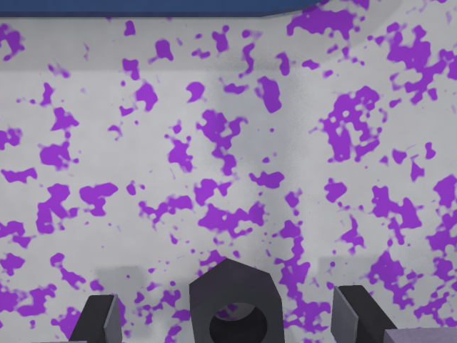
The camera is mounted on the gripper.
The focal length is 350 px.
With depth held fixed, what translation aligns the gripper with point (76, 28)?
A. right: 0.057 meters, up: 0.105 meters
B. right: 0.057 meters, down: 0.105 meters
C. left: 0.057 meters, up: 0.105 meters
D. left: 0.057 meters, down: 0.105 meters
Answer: C
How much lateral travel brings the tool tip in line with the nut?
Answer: right: 0.003 meters
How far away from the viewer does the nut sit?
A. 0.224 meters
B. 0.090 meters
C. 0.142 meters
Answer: C
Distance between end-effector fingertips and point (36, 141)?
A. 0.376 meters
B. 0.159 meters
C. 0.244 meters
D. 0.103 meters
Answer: D
